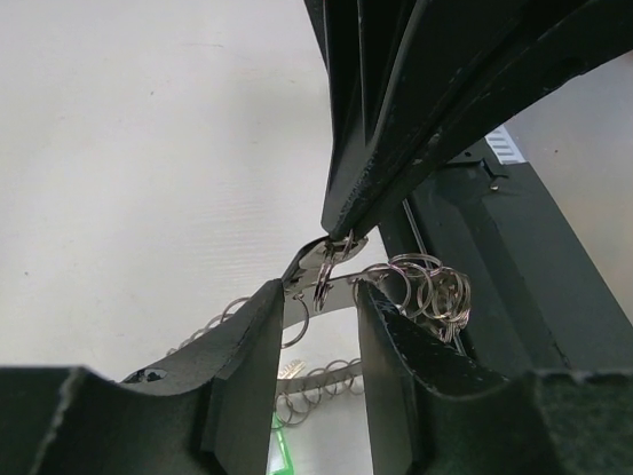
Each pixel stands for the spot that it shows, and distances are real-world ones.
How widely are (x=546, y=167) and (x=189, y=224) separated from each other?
33.5 centimetres

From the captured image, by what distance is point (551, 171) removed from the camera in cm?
42.5

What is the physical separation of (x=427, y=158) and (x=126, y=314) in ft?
0.82

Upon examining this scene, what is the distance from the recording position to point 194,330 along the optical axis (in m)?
0.30

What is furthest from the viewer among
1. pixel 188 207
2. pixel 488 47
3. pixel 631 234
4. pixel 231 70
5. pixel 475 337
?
pixel 231 70

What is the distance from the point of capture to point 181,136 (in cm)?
40.8

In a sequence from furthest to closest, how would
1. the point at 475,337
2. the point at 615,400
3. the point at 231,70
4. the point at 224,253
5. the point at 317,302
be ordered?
the point at 231,70 → the point at 224,253 → the point at 475,337 → the point at 317,302 → the point at 615,400

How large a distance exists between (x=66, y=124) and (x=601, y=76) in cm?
59.2

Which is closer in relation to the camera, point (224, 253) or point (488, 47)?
point (488, 47)

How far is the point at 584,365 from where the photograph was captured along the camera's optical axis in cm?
30.6

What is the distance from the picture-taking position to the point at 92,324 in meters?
0.29

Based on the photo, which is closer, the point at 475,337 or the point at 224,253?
the point at 475,337

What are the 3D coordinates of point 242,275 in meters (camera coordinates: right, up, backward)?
(-0.054, -0.027, -0.328)

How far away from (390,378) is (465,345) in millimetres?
252

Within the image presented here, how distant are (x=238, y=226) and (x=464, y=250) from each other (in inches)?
7.11

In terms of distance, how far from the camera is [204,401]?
0.202ft

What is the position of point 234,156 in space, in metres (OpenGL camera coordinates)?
(-0.073, 0.072, -0.399)

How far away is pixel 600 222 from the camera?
39.0 cm

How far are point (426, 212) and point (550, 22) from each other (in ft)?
0.98

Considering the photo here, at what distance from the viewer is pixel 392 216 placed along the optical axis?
1.250 ft

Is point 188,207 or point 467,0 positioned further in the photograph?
point 188,207

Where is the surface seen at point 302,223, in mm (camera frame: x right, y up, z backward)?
(-11, 11, -361)

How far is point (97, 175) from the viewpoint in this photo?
371 millimetres
